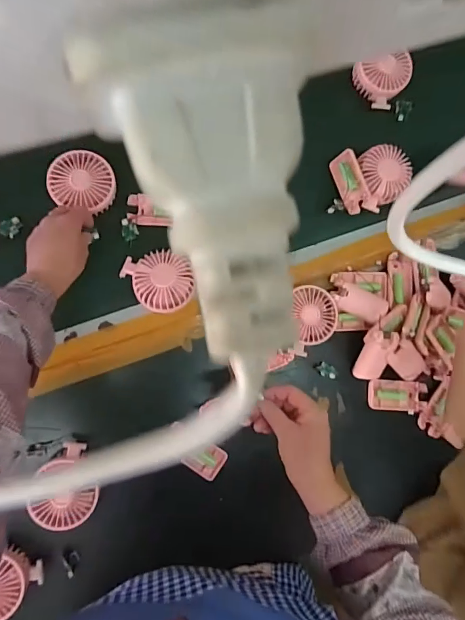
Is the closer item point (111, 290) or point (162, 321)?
point (162, 321)

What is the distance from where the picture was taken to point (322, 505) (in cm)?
41.7

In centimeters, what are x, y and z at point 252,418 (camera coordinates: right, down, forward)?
(2.4, 12.7, 47.6)

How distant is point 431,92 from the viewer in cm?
64.8

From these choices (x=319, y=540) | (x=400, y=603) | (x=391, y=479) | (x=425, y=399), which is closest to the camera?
(x=400, y=603)

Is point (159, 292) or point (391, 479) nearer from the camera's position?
point (159, 292)

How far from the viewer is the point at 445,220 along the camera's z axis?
0.67m

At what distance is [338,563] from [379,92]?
0.67 meters

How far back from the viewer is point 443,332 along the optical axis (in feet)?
2.04

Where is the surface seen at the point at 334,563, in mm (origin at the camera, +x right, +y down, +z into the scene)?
(98, 243, 390)

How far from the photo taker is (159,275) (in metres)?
0.56

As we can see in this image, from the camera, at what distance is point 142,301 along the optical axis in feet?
1.85

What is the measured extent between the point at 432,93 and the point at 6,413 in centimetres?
74.5

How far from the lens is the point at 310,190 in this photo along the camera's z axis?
25.33 inches

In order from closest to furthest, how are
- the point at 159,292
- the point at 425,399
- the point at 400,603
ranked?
the point at 400,603, the point at 159,292, the point at 425,399

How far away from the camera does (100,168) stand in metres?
0.57

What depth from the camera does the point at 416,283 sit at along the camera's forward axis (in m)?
0.66

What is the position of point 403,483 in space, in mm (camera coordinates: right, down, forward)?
(298, 300, 705)

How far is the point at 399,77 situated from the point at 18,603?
3.063 ft

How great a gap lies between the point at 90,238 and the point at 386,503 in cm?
66.0

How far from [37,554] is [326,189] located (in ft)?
2.26

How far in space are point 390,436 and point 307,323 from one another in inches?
11.93

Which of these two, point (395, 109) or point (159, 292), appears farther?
point (395, 109)
